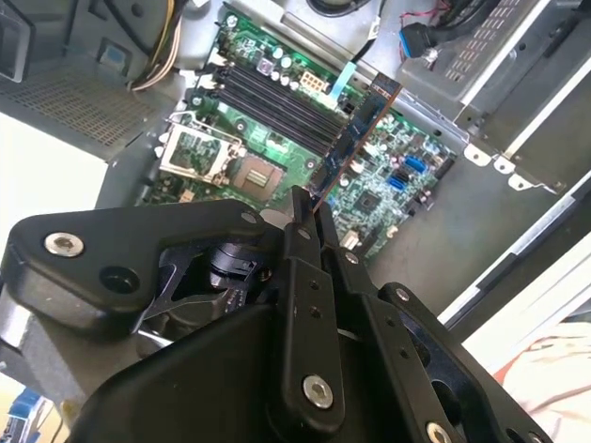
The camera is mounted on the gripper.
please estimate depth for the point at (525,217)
Somewhere near 25.5 centimeters.
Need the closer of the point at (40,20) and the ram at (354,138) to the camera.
That's the ram at (354,138).
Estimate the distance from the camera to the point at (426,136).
Its depth is about 34.5 centimeters.
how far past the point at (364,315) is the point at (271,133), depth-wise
The point at (271,133) is 25.1 centimeters farther back.
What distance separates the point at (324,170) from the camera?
15.5 centimeters or so.
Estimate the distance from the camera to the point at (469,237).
Its depth is about 29.9 centimeters.
